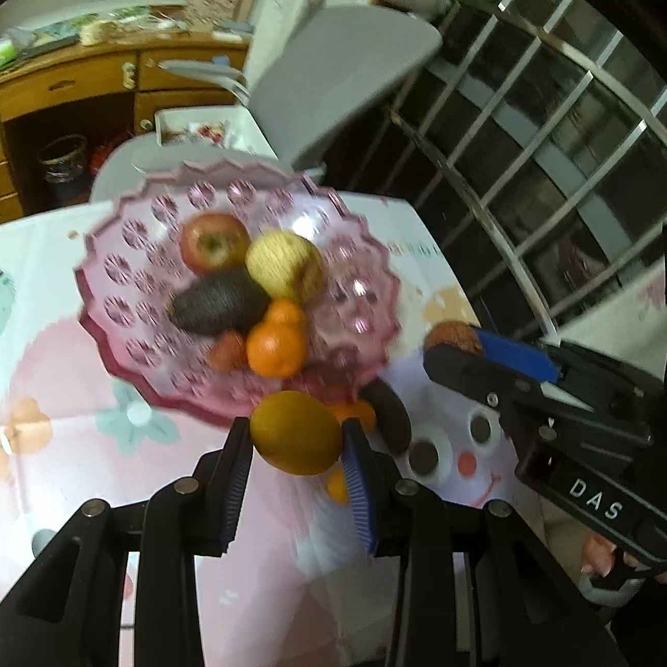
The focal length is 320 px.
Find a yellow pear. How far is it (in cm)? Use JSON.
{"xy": [283, 265], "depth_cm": 25.3}
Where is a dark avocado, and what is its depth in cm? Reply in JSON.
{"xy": [217, 306], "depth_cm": 24.0}
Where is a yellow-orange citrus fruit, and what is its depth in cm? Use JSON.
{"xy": [296, 432], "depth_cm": 10.7}
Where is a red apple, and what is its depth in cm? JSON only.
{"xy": [214, 241], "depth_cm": 26.1}
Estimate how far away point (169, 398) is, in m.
0.18
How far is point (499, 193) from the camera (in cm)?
42.5
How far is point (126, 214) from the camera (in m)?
0.24
